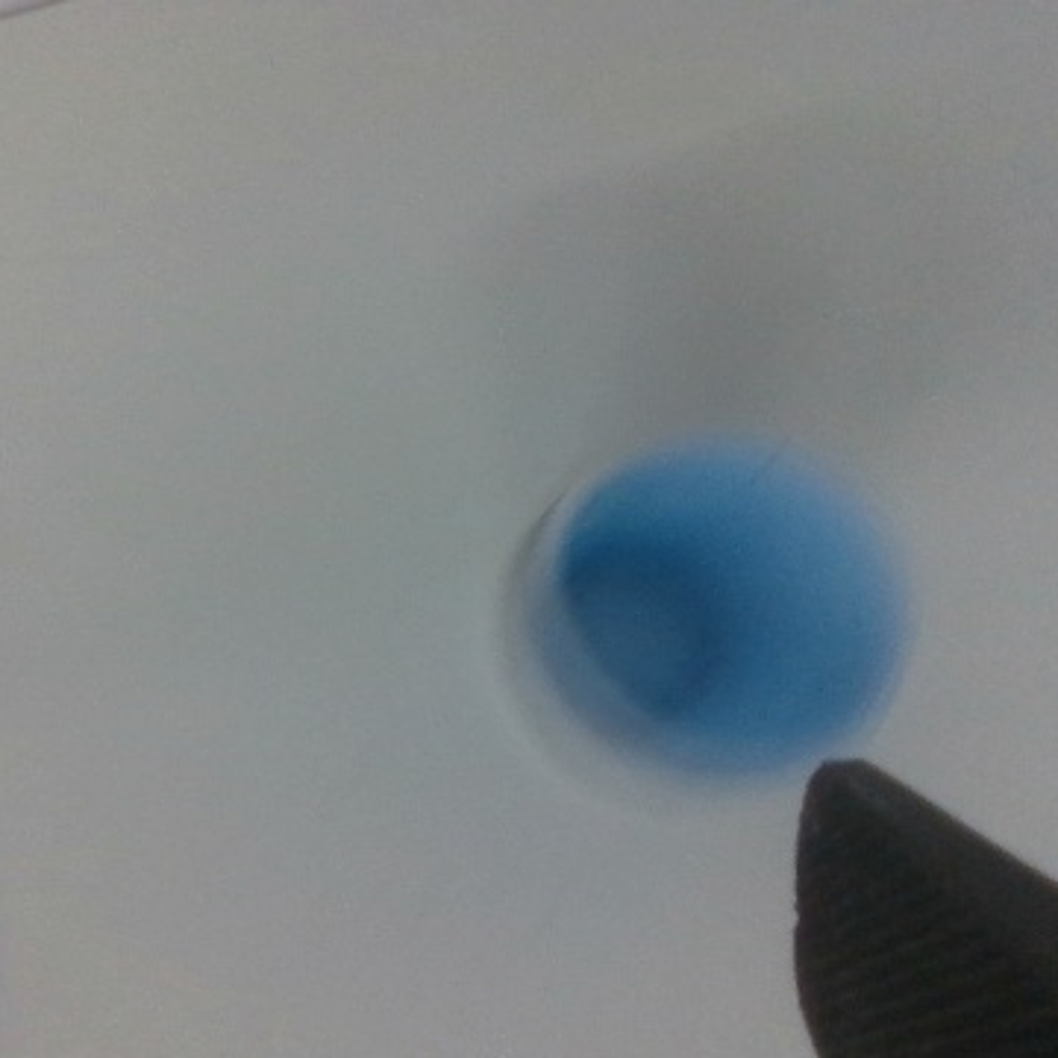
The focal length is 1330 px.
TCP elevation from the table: 8.6 inches
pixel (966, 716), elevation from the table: 0.0 inches
